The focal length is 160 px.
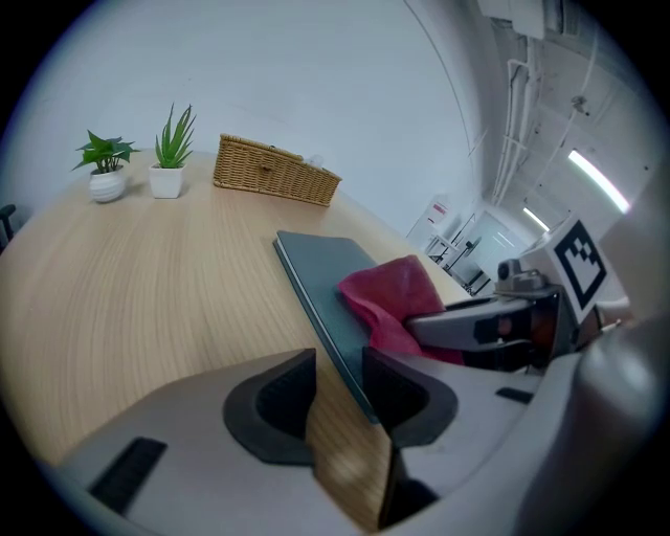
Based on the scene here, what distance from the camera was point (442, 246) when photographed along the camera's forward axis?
120.08 inches

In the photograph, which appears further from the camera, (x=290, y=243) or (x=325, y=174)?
(x=325, y=174)

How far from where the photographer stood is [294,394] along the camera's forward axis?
2.72 inches

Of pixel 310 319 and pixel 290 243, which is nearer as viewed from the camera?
pixel 310 319

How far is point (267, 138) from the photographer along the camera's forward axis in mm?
584

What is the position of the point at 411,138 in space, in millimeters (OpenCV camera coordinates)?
(612, -1068, 1000)

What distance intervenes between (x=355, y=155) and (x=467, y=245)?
3.886 meters

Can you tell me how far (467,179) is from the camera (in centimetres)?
201.8

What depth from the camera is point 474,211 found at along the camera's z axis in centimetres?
334.3

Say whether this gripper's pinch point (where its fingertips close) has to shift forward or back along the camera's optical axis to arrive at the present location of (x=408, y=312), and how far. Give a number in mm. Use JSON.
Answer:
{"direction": "forward", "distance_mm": 25}

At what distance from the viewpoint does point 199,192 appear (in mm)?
202

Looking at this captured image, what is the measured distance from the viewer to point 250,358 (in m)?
0.089

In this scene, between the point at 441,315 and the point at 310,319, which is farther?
the point at 310,319

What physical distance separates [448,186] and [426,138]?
1082 mm

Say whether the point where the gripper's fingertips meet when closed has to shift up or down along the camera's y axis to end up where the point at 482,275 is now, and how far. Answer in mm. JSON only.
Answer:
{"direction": "down", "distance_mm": 145}

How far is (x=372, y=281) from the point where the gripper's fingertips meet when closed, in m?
0.055

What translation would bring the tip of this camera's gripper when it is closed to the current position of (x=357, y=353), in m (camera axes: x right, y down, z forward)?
(0.008, 0.016, 0.009)

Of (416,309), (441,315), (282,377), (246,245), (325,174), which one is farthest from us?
(325,174)

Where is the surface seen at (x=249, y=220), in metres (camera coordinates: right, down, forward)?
(-0.130, -0.071, 0.210)

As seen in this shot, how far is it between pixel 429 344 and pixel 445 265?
4401mm

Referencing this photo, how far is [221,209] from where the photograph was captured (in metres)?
0.196

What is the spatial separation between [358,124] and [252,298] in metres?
1.108

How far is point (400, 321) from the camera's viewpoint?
135mm

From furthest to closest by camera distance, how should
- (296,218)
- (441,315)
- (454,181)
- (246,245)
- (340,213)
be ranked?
(454,181) → (340,213) → (296,218) → (246,245) → (441,315)

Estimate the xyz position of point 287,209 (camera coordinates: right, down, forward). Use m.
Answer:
(-0.100, -0.118, 0.297)

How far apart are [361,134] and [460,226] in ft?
12.621

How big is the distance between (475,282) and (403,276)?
16.536ft
